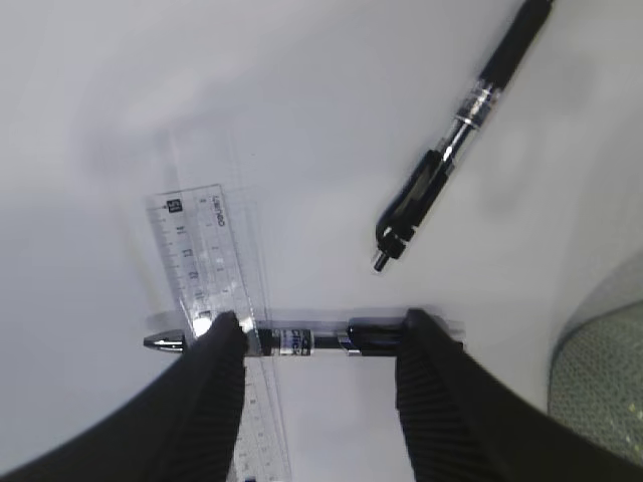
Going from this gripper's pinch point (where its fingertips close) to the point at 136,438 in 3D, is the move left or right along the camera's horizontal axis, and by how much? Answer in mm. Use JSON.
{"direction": "left", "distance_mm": 25}

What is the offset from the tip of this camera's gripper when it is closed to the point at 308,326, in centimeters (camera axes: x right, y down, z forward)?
(-0.6, 2.3, 10.8)

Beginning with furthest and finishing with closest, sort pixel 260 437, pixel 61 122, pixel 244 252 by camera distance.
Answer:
1. pixel 260 437
2. pixel 244 252
3. pixel 61 122

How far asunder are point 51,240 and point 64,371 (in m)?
0.058

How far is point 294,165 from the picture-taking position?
0.209 metres

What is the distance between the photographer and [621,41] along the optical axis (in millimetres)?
224

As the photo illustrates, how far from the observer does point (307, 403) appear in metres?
0.239

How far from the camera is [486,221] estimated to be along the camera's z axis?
233 millimetres

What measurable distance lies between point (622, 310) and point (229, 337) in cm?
23.1

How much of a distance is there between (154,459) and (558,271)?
0.230m

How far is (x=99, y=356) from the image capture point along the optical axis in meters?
0.214

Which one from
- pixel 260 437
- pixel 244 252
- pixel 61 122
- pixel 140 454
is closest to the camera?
pixel 140 454

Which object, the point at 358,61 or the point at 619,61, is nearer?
the point at 358,61

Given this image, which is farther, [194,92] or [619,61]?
[619,61]

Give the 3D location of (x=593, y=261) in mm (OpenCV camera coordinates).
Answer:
(135, 20, 249)

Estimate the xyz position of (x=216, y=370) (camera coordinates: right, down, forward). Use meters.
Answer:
(-0.019, 0.027, 0.090)

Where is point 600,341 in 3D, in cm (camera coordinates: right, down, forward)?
(13.1, 5.7, 23.5)

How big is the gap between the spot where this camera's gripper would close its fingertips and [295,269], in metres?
0.100

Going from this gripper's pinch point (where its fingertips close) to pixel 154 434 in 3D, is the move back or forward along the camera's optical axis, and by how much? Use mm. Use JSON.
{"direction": "back", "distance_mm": 51}

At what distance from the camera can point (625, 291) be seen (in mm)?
257

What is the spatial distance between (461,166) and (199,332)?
0.136m

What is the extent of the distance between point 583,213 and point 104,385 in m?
0.236

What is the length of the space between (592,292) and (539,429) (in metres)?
0.211

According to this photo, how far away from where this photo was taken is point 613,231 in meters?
0.247

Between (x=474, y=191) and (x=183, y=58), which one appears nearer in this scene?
(x=183, y=58)

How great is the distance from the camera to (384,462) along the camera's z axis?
0.256m

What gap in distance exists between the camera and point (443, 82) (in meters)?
0.212
